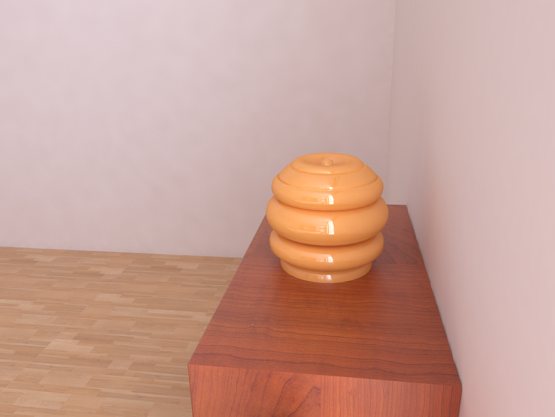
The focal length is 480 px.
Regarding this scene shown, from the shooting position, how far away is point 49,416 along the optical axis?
4.94 ft

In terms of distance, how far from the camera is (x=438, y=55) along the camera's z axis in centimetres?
97

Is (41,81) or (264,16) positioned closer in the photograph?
(264,16)

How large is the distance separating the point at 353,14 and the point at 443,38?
1297 millimetres

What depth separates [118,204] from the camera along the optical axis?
2.59 m

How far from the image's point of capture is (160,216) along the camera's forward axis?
2.58 m

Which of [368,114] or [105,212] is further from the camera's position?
[105,212]

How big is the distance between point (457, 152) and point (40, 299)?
2.05 metres

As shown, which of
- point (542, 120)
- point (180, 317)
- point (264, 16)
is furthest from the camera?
point (264, 16)

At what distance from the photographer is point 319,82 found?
223 cm

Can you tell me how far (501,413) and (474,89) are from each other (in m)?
0.42

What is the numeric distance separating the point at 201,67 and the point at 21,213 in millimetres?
1357

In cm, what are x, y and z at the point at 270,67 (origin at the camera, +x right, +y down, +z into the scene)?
(-3, -66, 224)

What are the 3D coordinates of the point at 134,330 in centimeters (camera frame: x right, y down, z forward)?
(-58, 49, 195)

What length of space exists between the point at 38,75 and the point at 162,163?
2.48 ft

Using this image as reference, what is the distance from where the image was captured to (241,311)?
2.93 feet

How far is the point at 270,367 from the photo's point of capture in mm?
737

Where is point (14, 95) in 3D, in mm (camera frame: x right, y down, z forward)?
(-1358, -583, 2480)

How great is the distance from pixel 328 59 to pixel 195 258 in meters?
1.23

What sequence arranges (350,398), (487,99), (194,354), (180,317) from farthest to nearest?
(180,317) → (194,354) → (350,398) → (487,99)

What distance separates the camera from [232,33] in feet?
7.27

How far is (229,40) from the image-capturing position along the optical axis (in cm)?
223

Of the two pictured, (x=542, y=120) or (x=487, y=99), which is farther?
(x=487, y=99)
